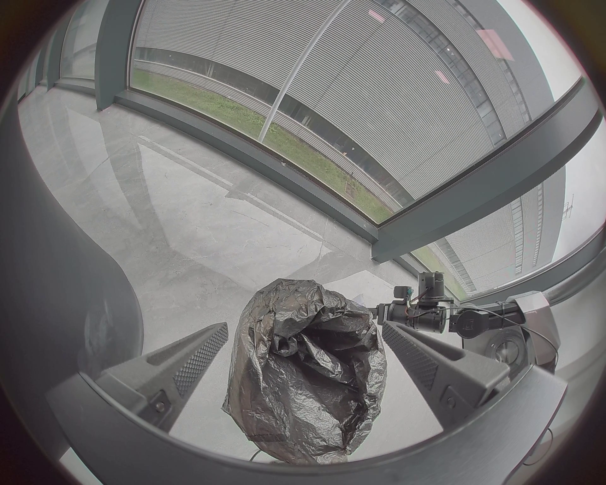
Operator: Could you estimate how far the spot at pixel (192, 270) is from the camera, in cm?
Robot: ~31.2 cm.
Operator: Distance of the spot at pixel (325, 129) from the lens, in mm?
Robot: ~432 mm.
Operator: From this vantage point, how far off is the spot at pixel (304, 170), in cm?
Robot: ~55.4 cm.
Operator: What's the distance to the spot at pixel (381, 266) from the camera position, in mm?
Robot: ~658 mm.
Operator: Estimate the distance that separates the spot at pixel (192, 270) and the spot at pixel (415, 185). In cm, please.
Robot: ~73.3 cm.
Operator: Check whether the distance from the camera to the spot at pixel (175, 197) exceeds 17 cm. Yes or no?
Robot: Yes.
